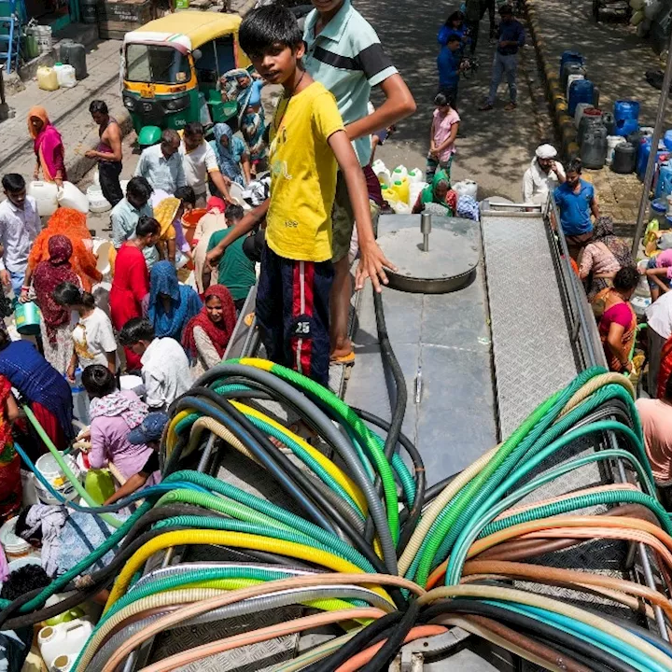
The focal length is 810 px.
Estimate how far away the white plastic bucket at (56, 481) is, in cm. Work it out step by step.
Opposite edges: (50, 452), (50, 504)
True span ≈ 33.5 cm
Span in the image = 504 − 452 = 52 px
Distance from the camera = focal length × true span ÷ span in the image = 810 × 33.5 ÷ 52 = 521.8 cm
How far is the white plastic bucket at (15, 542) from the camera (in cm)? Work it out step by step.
Opposite edges: (7, 520), (21, 557)
True span ≈ 22.7 cm
Span in the image = √((21 − 7)² + (557 − 520)²) = 40 px
Distance from the camera = focal length × true span ÷ span in the image = 810 × 22.7 ÷ 40 = 459.7 cm
